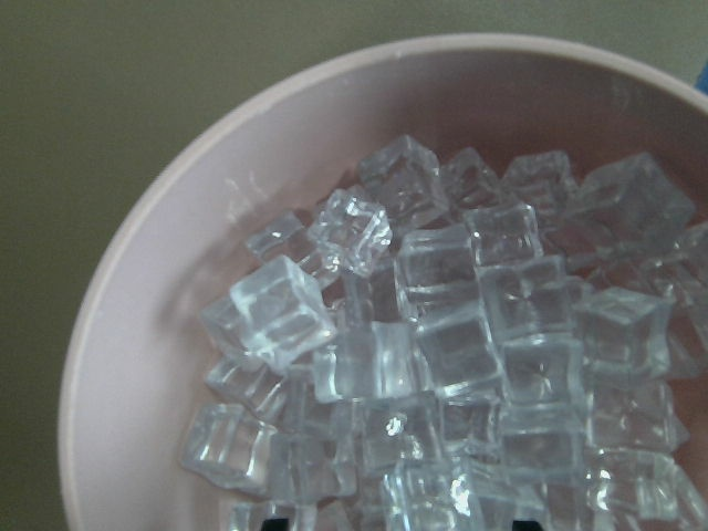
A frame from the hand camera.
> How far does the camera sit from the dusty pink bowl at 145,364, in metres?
It's roughly 0.152 metres from the lens.
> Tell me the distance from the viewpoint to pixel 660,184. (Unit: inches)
It's roughly 5.6 inches from the lens.
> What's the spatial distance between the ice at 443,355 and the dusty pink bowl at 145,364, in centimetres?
Best guess: 8.9 centimetres.
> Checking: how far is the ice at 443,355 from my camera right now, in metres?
0.155 metres.
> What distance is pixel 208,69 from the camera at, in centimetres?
Roughly 21.2 centimetres.
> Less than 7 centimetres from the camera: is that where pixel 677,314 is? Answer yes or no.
No.
